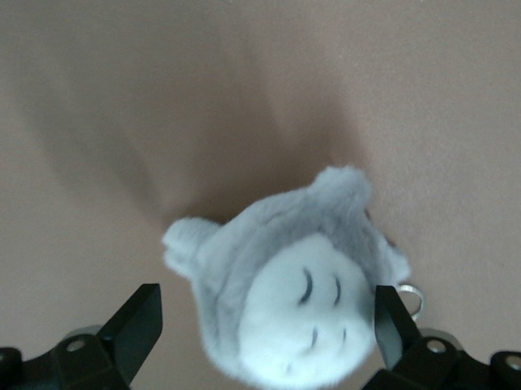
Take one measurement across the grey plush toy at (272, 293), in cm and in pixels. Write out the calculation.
True span ≈ 9.3 cm
Endpoints: (200, 327), (387, 242)
Span in pixels = √((387 − 200)² + (327 − 242)²) = 205 px
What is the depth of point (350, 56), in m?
0.166
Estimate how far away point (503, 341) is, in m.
0.209
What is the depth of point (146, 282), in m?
0.207
